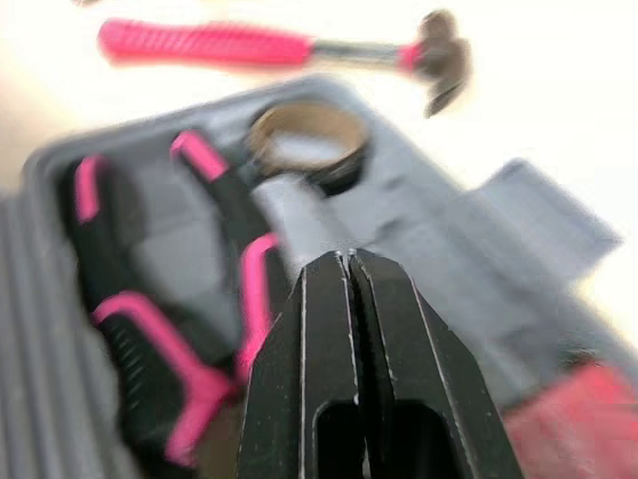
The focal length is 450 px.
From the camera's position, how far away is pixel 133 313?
0.111 metres

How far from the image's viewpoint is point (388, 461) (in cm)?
6.0

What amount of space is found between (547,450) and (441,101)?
16.5 centimetres

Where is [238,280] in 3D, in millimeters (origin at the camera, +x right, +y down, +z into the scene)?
(-22, 11, 120)

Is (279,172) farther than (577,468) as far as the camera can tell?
Yes

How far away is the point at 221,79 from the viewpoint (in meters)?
0.221

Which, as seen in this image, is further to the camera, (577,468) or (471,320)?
(471,320)

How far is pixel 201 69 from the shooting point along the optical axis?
22.6cm

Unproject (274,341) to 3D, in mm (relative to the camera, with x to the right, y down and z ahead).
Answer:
(-7, 15, 66)

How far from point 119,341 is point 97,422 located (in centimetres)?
1.8

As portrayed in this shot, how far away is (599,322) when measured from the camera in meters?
0.120

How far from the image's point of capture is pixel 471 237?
139mm

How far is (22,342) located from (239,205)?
0.216 ft

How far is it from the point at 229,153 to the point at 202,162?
1.7 cm

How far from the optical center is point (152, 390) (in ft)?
0.324

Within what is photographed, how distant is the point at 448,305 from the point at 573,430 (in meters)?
0.043

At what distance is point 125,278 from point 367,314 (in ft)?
0.261

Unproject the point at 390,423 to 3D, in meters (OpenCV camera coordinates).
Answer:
(0.009, 0.024, 0.058)

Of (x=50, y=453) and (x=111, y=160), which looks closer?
(x=50, y=453)

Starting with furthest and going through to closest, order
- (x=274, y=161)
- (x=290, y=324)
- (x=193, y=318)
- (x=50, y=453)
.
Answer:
(x=274, y=161)
(x=193, y=318)
(x=50, y=453)
(x=290, y=324)

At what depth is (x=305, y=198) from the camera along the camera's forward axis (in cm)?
13.5

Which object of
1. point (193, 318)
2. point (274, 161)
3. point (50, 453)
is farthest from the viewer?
point (274, 161)

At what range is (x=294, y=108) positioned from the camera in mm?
167
